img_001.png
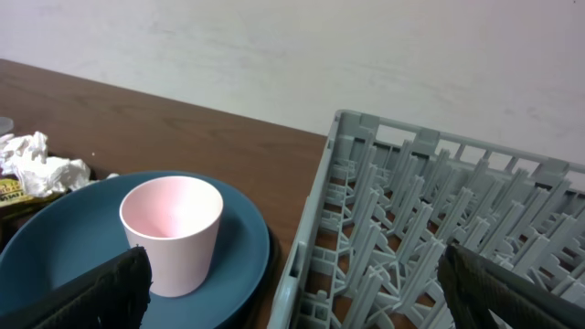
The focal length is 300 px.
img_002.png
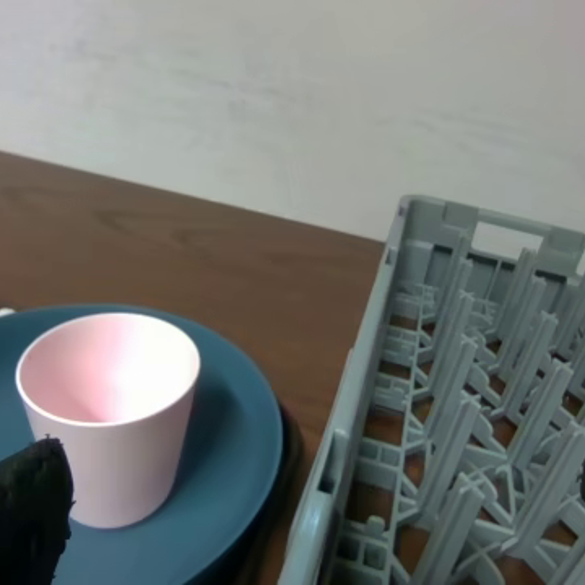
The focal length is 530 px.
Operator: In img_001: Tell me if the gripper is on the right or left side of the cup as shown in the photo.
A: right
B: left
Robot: A
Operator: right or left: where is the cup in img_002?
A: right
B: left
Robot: B
